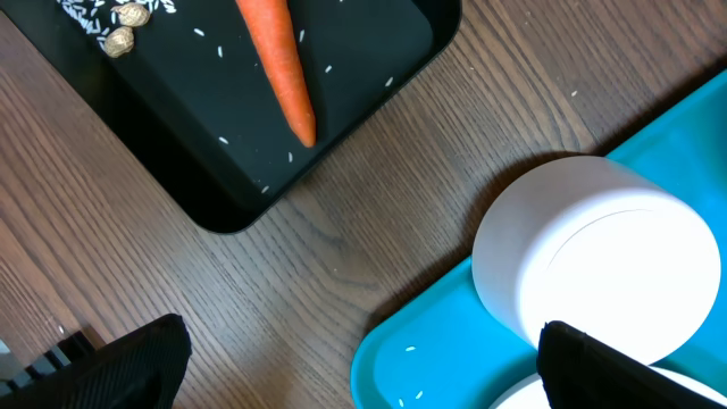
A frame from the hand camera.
Looking at this photo, what's the depth of pixel [211, 293]?
Answer:
25.8 centimetres.
At what distance from the camera does pixel [537, 91] appear?
Answer:
22.0 centimetres.
Give me the range from the camera to pixel [524, 381].
Answer:
23.8 centimetres.
Estimate the distance that separates pixel [99, 208] and pixel [540, 80].
Answer:
30.3 centimetres.
Compared with pixel [99, 208], is pixel [289, 52] closer to the camera? Reply YES or NO.
Answer:
YES.
Give an estimate of the distance between pixel [537, 91] and pixel [524, 381].
Answer:
18.4 centimetres.
What is the depth value of pixel [540, 80]?
Answer:
21.9 centimetres.
Looking at this photo, what's the depth of pixel [286, 184]?
Answer:
23.9 centimetres.
